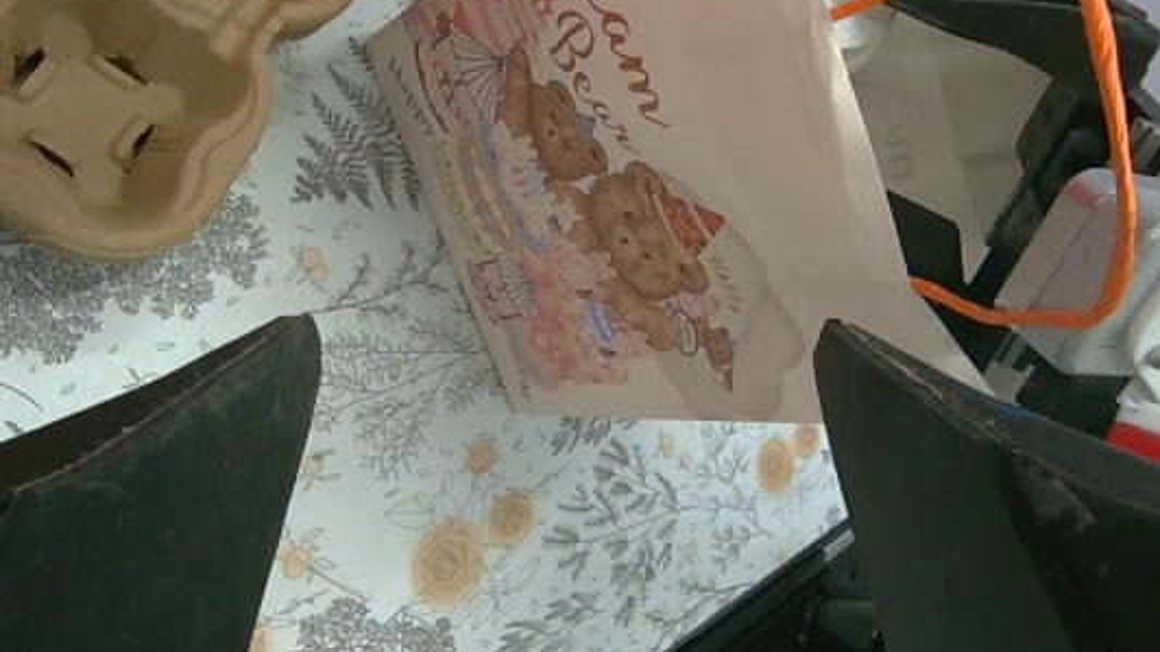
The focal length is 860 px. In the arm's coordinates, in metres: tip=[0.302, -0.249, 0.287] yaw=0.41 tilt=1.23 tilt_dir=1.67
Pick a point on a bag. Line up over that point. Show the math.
Bag: at (639, 125)
Spot straight below the gripper: (141, 395)
Offset right in the picture ≈ 0.109 m
Offset up in the picture ≈ 0.093 m
Picture right, in the arm's axes = (cos(yaw), sin(yaw)) = (cos(0.41), sin(0.41)) = (0.917, 0.399)
Picture up, in the arm's axes = (-sin(yaw), cos(yaw)) = (-0.399, 0.917)
Move = offset right × picture right + offset up × picture up = 0.109 × (0.917, 0.399) + 0.093 × (-0.399, 0.917) = (0.063, 0.129) m
Goal = tip + move = (0.302, -0.249) + (0.063, 0.129) = (0.365, -0.120) m
Length of the move = √(0.063² + 0.129²) = 0.144 m
Lined up already (within 0.02 m)? 0.144 ≥ 0.02, so no
